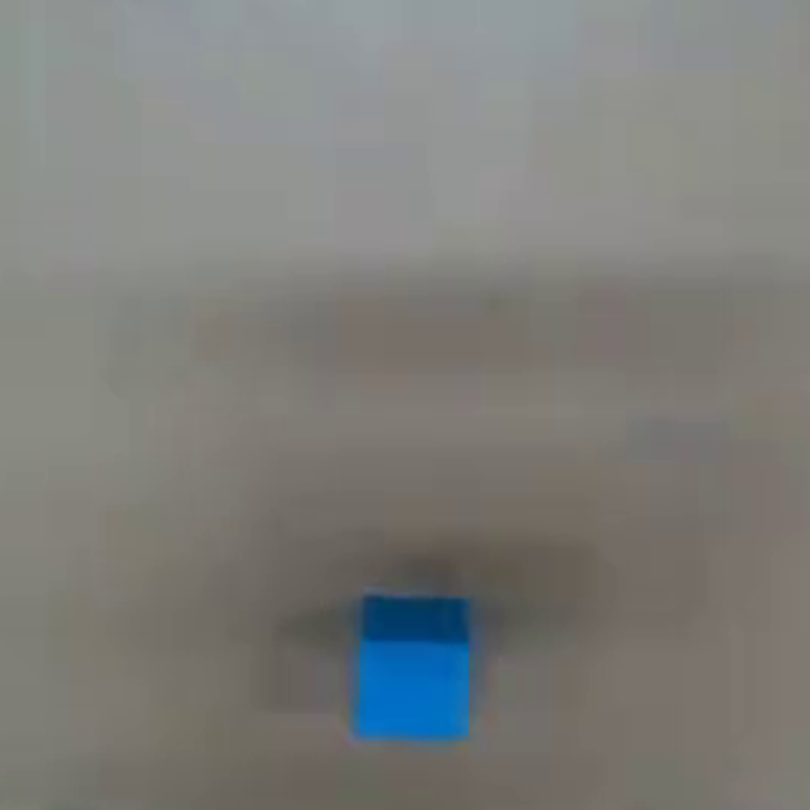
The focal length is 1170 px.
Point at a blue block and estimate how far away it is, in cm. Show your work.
Position in the image: (409, 696)
Opposite edges: (412, 599), (412, 738)
Size in the image = 738 - 599 = 139 px
Physical size ≈ 4.6 cm
Distance from the camera = focal length · physical size / size in the image = 1170 · 4.6 / 139 = 38.7 cm
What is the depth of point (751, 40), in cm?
35.2
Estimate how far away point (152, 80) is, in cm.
34.6
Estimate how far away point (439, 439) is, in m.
0.384
